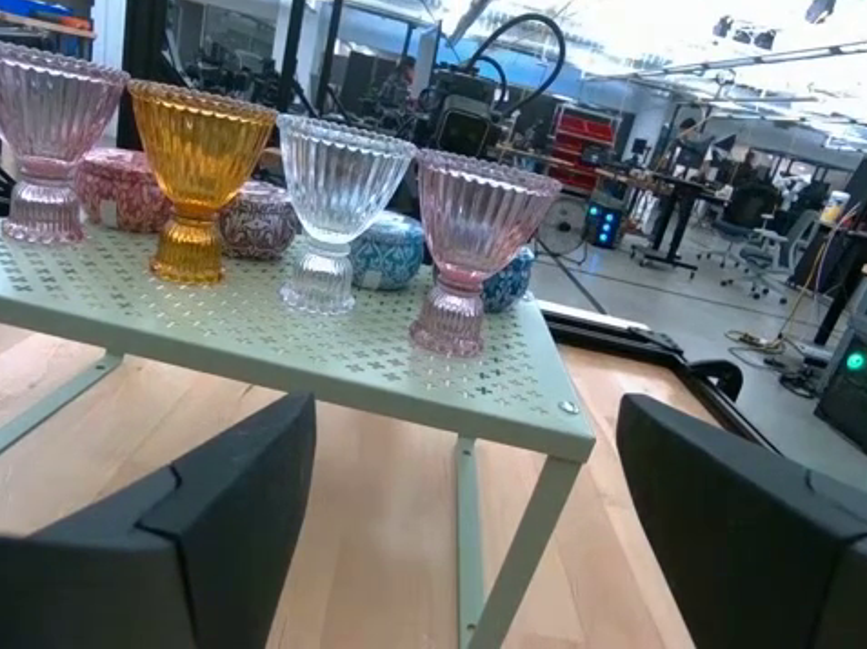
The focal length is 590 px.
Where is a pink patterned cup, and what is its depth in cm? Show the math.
Location: (51, 93)
Endpoints: (6, 232), (46, 53)
Span in pixels = sqrt((46 - 6)^2 + (232 - 53)^2) = 183 px
Physical span: about 9.0 cm
Depth = focal length * physical span / span in pixels = 590 * 9.0 / 183 = 29.0 cm
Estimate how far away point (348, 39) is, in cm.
328.7
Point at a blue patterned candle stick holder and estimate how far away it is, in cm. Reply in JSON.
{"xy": [388, 251], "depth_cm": 34.9}
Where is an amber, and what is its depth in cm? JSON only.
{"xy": [206, 129], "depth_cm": 25.9}
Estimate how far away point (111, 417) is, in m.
0.40
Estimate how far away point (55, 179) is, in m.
0.30
